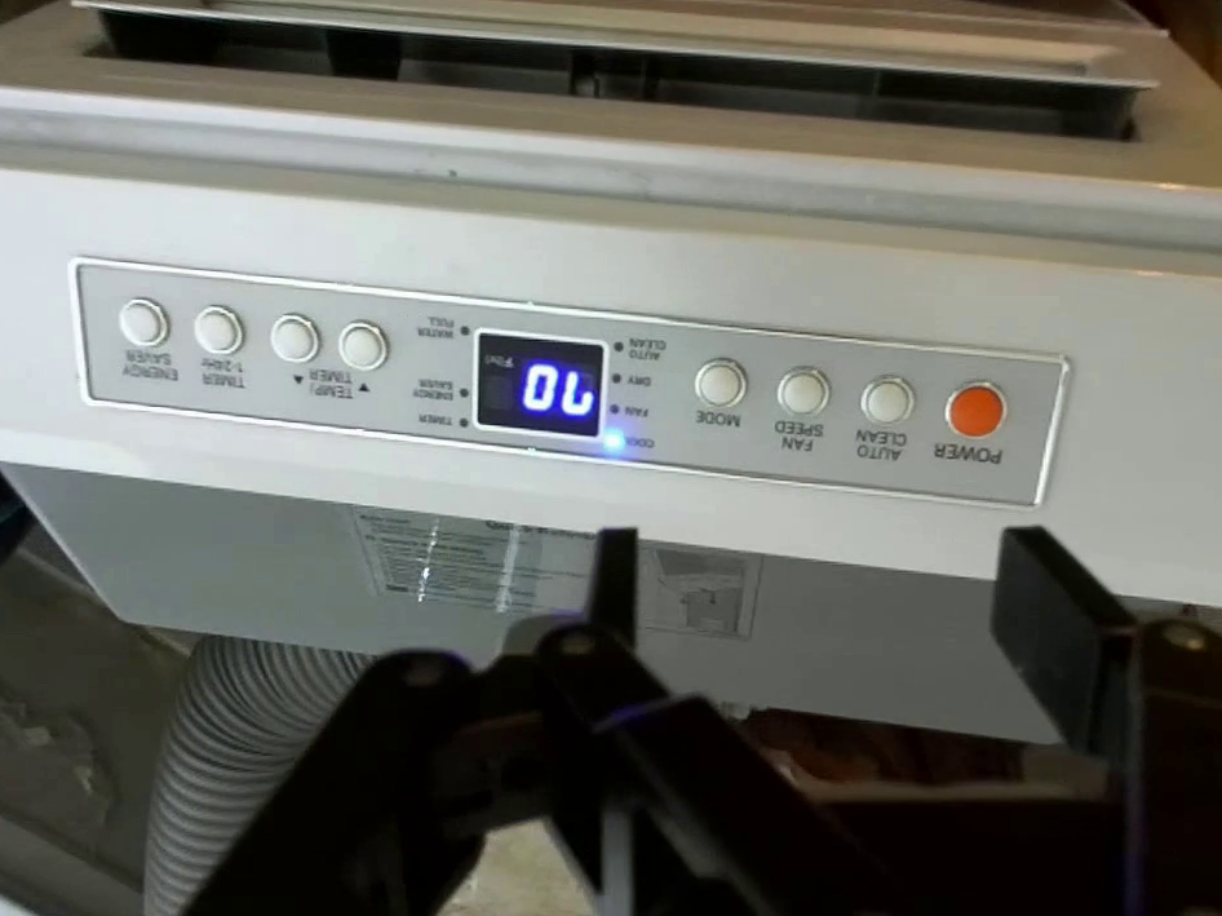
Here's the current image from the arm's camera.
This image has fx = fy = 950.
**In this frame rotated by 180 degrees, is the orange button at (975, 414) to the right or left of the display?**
Left.

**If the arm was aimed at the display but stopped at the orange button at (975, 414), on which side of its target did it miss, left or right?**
Right.

